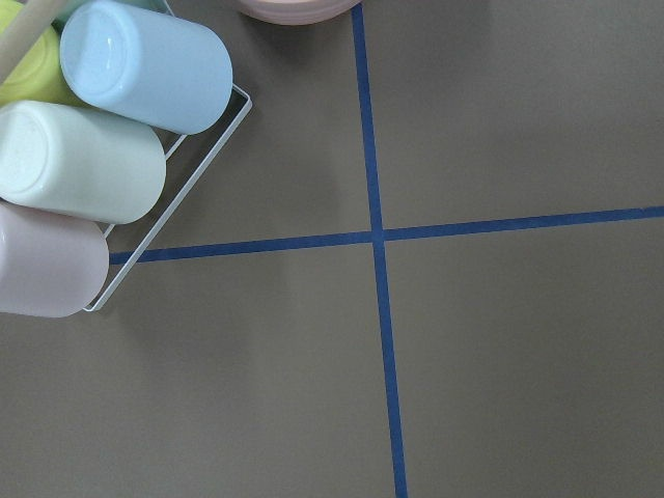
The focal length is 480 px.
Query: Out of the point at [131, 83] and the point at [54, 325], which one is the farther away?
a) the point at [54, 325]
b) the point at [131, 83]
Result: a) the point at [54, 325]
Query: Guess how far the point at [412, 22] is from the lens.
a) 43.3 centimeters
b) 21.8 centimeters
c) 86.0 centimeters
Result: a) 43.3 centimeters
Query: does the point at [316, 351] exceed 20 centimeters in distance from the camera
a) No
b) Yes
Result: b) Yes
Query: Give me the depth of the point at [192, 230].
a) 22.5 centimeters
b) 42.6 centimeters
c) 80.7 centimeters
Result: b) 42.6 centimeters
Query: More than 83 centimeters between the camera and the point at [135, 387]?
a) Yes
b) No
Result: b) No
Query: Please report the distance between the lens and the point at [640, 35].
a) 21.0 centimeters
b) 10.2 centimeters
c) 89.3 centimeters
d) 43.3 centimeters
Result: d) 43.3 centimeters
